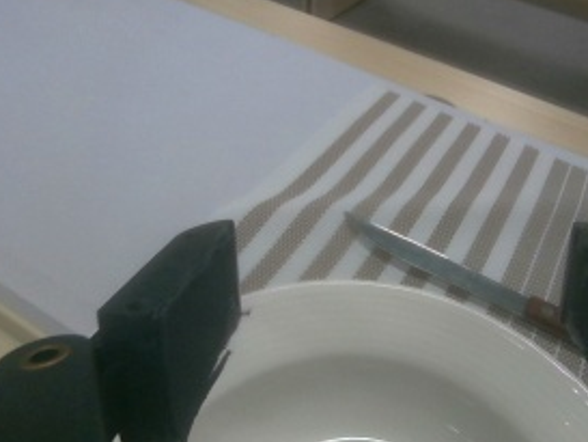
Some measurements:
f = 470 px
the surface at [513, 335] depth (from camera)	0.180 meters.
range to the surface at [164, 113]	0.344 meters.
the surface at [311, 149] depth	0.321 meters.
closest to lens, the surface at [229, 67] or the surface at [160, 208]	The surface at [160, 208].
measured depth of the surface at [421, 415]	0.183 meters.
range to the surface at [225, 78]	0.377 meters.
